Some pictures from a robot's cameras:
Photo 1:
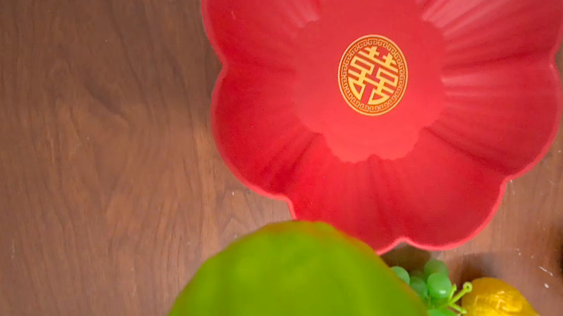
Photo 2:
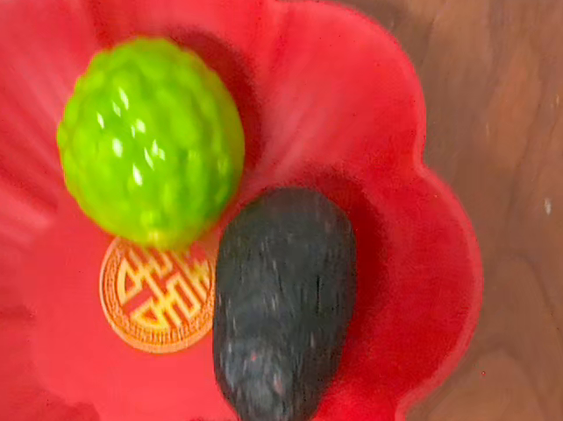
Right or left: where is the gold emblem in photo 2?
left
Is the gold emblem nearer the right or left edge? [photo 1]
right
